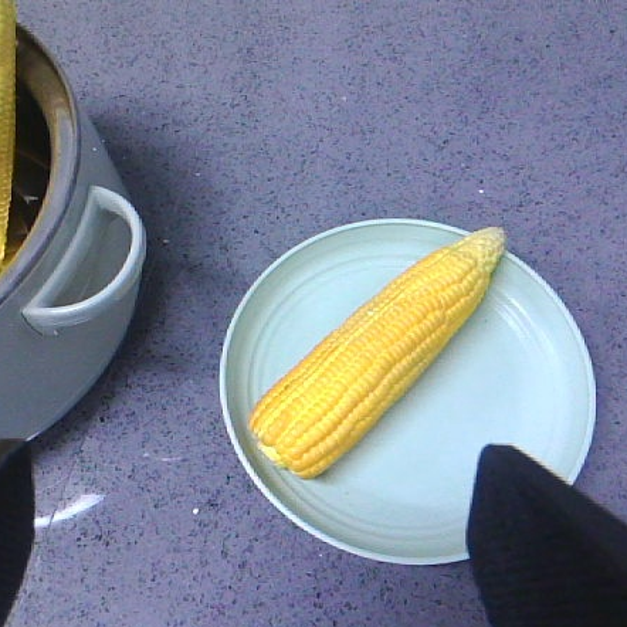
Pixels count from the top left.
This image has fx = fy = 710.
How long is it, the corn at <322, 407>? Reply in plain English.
From one end to the other, the corn at <322, 407> is roughly 7.1 in.
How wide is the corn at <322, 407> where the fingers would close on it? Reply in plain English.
The corn at <322, 407> has a width of 1.8 in.
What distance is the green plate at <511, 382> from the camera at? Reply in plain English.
Seen from the camera, the green plate at <511, 382> lies at a depth of 15.4 in.
